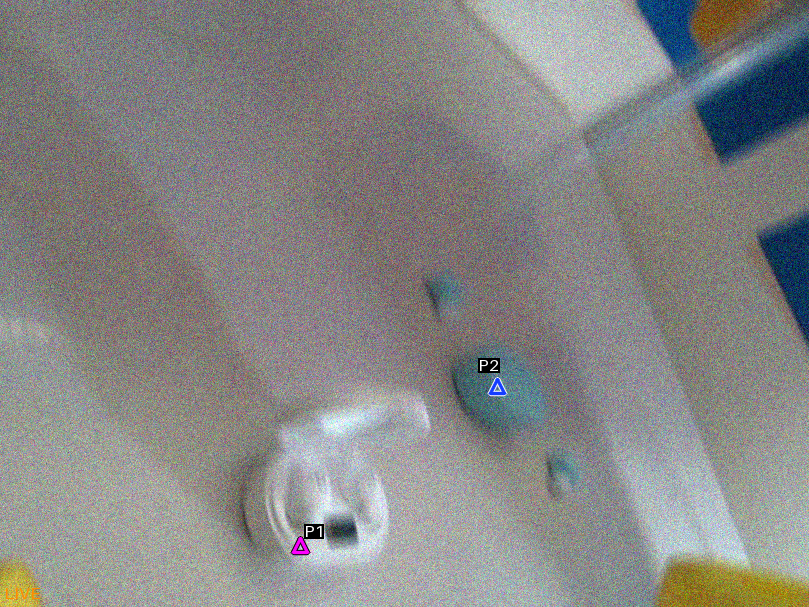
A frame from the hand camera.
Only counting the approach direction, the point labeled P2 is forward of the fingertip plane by 21.6 cm.
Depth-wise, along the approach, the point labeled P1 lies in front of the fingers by 8.2 cm.
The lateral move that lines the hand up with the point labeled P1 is 1.4 cm left.
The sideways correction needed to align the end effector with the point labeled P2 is 8.1 cm right.
